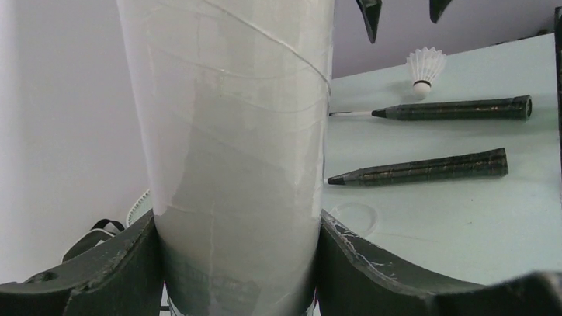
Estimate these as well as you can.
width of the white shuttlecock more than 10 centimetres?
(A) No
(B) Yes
(A)
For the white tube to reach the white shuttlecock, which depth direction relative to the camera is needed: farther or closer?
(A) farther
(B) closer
(A)
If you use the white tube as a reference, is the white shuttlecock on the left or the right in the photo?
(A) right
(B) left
(A)
